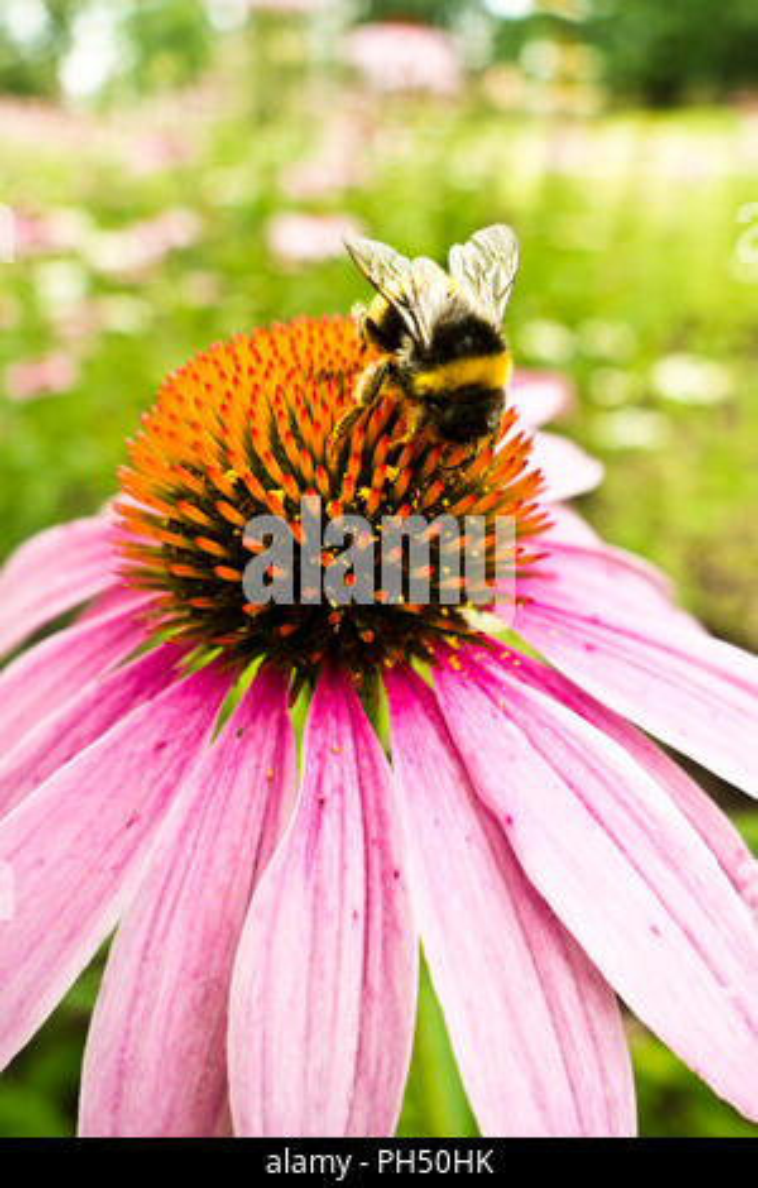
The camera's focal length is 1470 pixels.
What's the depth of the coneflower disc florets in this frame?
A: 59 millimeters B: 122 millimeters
B: 122 millimeters
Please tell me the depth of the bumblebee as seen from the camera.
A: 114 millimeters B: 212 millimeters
A: 114 millimeters
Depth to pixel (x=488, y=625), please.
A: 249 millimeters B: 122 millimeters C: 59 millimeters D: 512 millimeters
B: 122 millimeters
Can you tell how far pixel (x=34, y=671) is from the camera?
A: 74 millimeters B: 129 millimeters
B: 129 millimeters
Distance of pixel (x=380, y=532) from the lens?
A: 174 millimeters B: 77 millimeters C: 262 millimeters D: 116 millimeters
D: 116 millimeters
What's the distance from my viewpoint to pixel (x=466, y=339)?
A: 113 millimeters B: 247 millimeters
A: 113 millimeters
